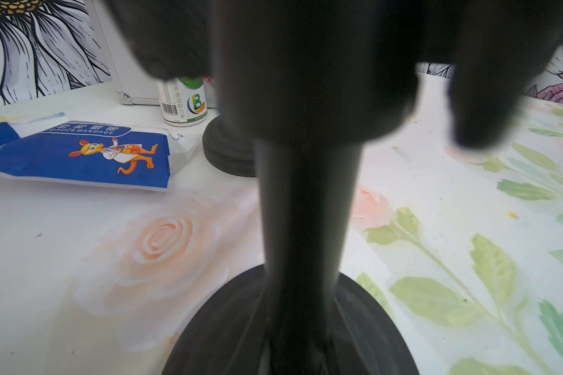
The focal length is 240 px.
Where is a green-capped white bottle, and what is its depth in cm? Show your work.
Pixel: (183, 103)
Opposite edges: (160, 105), (205, 98)
Size in the image = sqrt((205 - 160)^2 + (105 - 98)^2) = 46 px
Physical size ≈ 5.0 cm
Depth = focal length * physical size / size in the image = 240 * 5.0 / 46 = 26.1 cm
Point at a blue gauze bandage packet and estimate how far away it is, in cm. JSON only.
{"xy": [76, 153], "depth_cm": 17.9}
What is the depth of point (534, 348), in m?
0.13
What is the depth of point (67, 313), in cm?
12.9
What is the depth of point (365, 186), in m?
0.22
